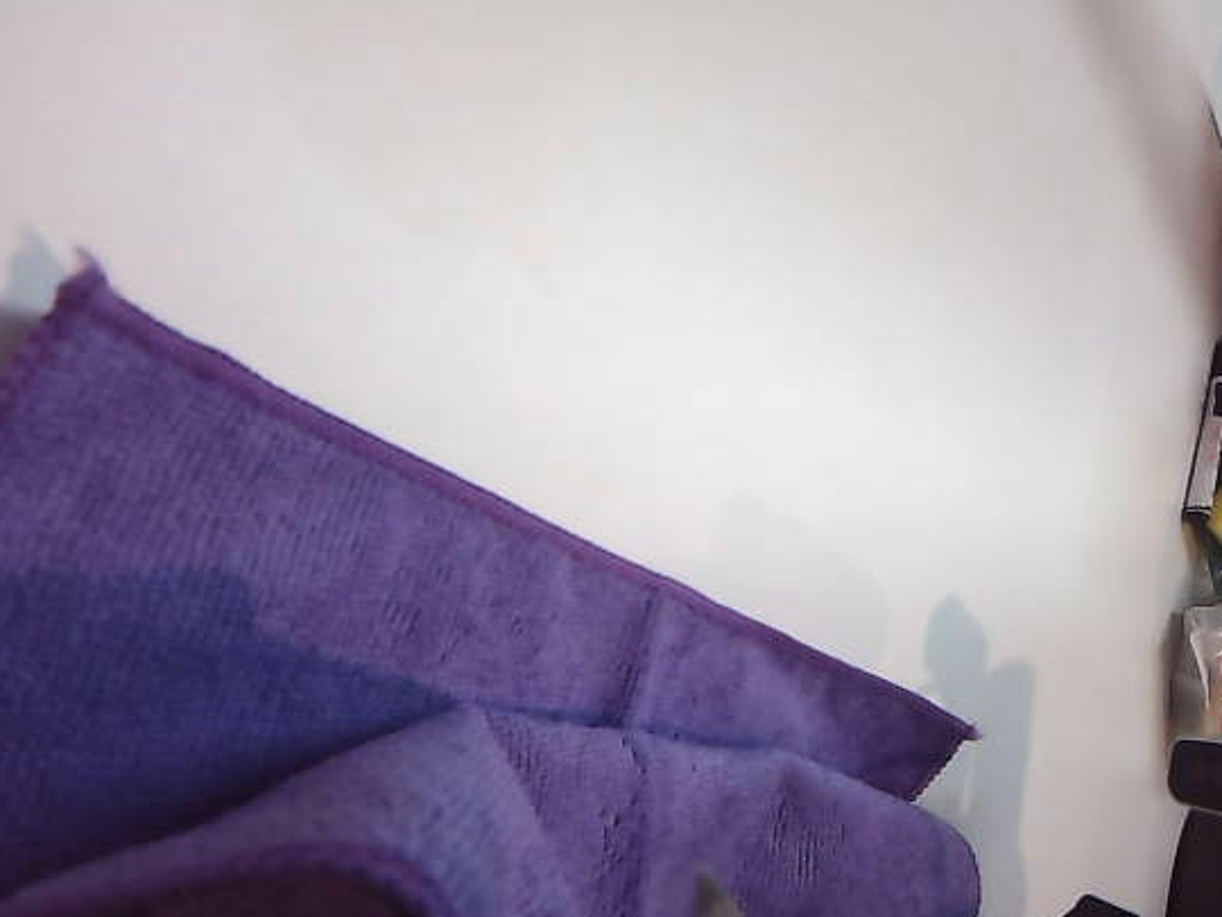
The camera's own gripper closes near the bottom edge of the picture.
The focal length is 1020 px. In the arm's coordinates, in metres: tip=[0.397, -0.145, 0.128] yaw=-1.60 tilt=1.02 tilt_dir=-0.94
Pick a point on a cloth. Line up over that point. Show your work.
Cloth: pixel (385, 748)
Spot straight below the gripper: (142, 774)
Gap right in the picture ≈ 0.033 m
Gap up in the picture ≈ 0.000 m
Picture right, in the arm's axes = (cos(yaw), sin(yaw)) = (cos(-1.60), sin(-1.60)) = (-0.029, -1.000)
Picture up, in the arm's axes = (-sin(yaw), cos(yaw)) = (1.000, -0.029)
Move = gap right × picture right + gap up × picture up = 0.033 × (-0.029, -1.000) + 0.000 × (1.000, -0.029) = (-0.001, -0.033) m
Target = tip + move = (0.397, -0.145) + (-0.001, -0.033) = (0.396, -0.178) m
Length of the move = √((-0.001)² + (-0.033)²) = 0.033 m
Lined up before moving (within 0.02 m)? 0.033 ≥ 0.02, so no
